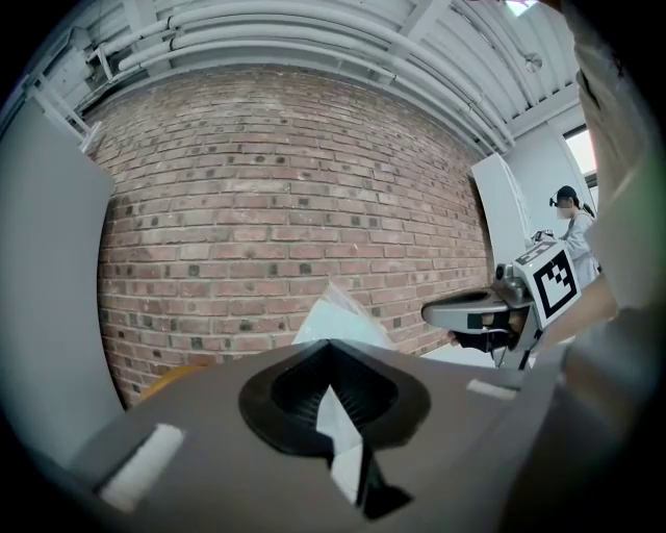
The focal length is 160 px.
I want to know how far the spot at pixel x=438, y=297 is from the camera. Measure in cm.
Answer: 69.3
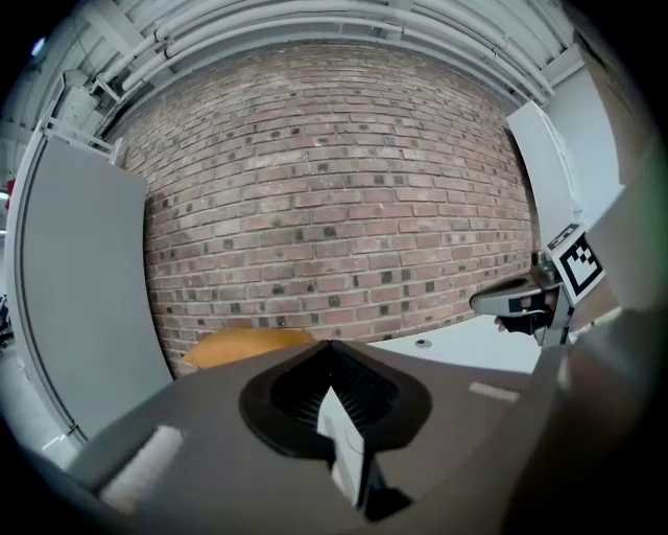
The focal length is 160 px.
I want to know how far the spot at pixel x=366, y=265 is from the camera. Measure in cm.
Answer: 53.4
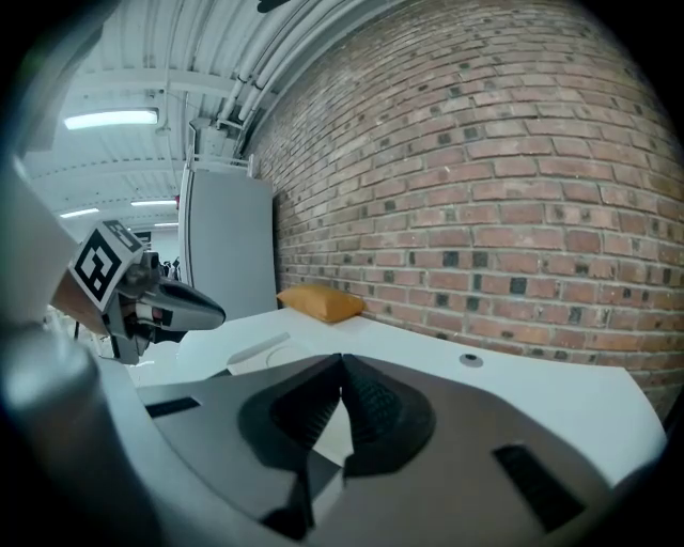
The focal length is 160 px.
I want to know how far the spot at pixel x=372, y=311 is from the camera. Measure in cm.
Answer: 59.5
